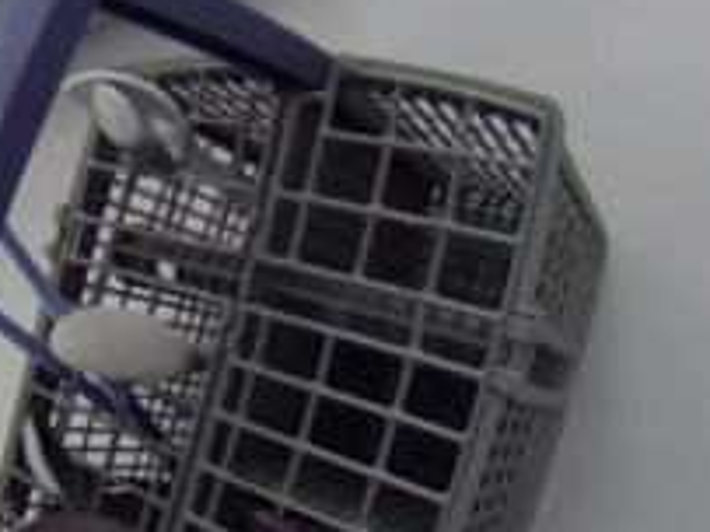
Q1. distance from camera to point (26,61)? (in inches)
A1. About 5.0in.

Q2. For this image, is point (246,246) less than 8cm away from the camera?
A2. no

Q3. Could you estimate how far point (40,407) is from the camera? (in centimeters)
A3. Looks like 23.4cm.

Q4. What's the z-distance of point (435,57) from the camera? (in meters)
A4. Point (435,57) sits about 0.330m away.

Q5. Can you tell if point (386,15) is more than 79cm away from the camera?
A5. no

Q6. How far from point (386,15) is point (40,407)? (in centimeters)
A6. About 22.3cm apart.

